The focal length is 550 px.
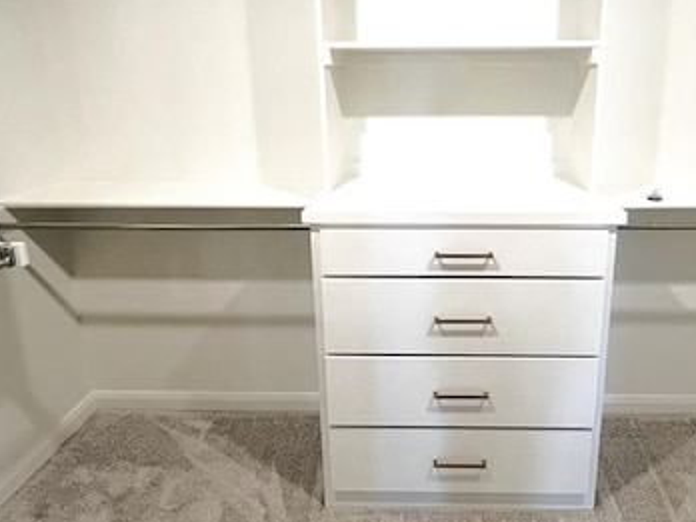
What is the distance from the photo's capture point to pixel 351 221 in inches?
58.9

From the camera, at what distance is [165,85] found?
1.98m

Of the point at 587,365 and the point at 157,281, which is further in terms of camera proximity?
the point at 157,281

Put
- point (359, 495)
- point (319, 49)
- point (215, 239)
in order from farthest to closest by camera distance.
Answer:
point (215, 239)
point (359, 495)
point (319, 49)

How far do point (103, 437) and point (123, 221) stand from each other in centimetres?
80

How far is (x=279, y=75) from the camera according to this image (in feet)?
6.25

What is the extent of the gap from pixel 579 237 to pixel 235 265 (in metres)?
1.29

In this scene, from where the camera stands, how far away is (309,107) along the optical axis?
1.93m

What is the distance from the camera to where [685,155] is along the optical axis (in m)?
1.76

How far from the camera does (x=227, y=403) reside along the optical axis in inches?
93.9

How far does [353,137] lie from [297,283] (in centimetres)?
62

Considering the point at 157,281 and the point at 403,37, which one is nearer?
the point at 403,37

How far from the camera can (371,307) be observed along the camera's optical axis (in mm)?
1585

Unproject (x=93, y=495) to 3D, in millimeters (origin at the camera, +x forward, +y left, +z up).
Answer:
(2034, 781, -718)

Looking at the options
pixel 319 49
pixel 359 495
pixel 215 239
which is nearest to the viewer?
pixel 319 49

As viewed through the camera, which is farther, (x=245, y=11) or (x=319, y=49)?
(x=245, y=11)

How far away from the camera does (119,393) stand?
2436 millimetres

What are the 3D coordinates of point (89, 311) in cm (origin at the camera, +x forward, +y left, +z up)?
(234, 96, -16)

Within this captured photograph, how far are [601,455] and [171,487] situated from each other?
1.45 metres

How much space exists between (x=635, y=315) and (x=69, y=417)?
2138 millimetres

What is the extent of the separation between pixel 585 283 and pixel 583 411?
394 mm

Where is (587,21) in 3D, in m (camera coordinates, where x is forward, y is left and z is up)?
(1.53, -0.73, 0.74)

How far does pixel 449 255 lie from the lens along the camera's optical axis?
4.89ft
